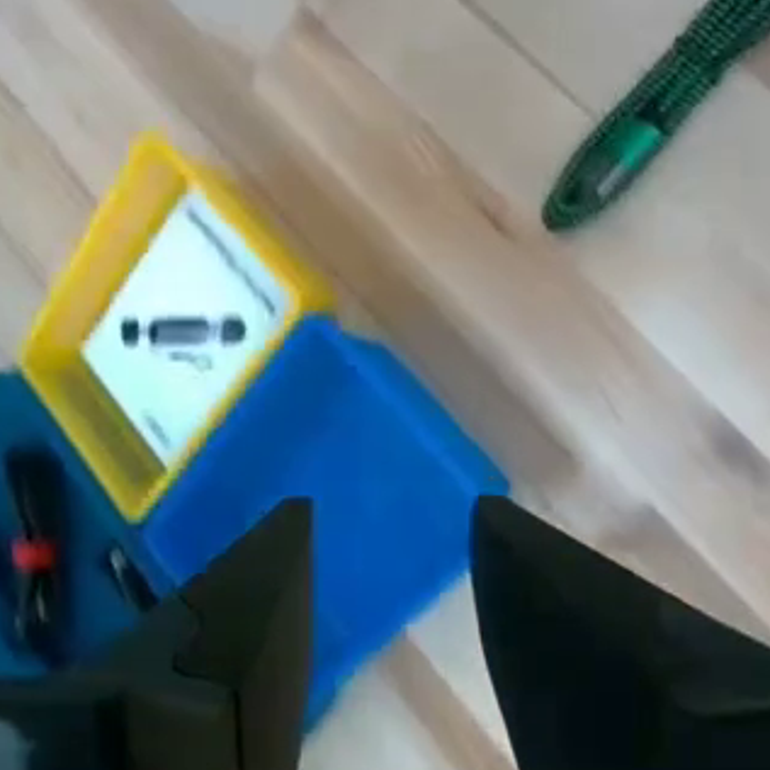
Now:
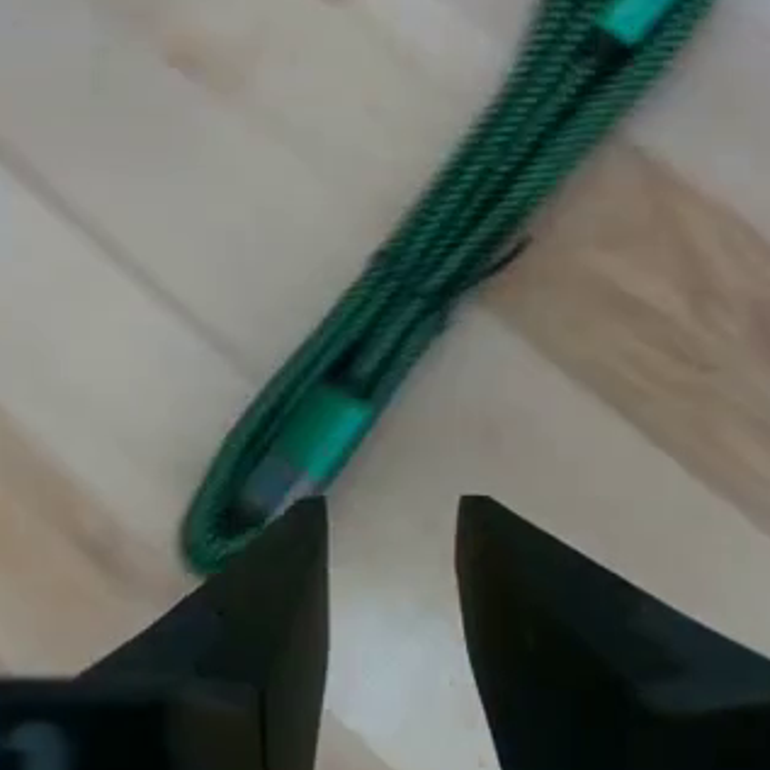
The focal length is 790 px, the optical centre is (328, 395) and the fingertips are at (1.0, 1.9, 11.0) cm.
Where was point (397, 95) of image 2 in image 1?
out of view
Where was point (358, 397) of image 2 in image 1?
[657, 125]
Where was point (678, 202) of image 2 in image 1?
out of view
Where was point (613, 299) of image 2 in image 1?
out of view
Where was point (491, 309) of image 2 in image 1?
[749, 68]
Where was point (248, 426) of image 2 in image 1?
[588, 144]
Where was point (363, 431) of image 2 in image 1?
[659, 145]
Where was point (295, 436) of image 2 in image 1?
[617, 147]
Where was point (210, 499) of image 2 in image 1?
[562, 185]
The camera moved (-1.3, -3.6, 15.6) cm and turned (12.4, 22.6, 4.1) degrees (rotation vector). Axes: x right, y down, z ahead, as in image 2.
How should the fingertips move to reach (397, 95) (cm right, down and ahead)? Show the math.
In image 1: out of view, so can't triangulate
Depth ≈ 17.2 cm
Right of the camera = (x − centre x) × depth ÷ focal length = (397 − 328) × 17.2 ÷ 790 = 1.5 cm
Down from the camera = (y − centre y) × depth ÷ focal length = (95 − 395) × 17.2 ÷ 790 = -6.5 cm
From the fingertips = (right, down, depth) − fingertips = (1.5, -6.5, 17.2) − (1.0, 1.9, 11.0) = (0.5, -8.4, 6.2) cm
Would closing now pinch that exact spot? no
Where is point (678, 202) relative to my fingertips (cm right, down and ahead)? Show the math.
In image 1: out of view, so can't triangulate
Depth ≈ 16.2 cm
Right of the camera = (x − centre x) × depth ÷ focal length = (678 − 328) × 16.2 ÷ 790 = 7.2 cm
Down from the camera = (y − centre y) × depth ÷ focal length = (202 − 395) × 16.2 ÷ 790 = -4.0 cm
From the fingertips = (right, down, depth) − fingertips = (7.2, -4.0, 16.2) − (1.0, 1.9, 11.0) = (6.2, -5.9, 5.2) cm
Would closing now pinch that exact spot? no
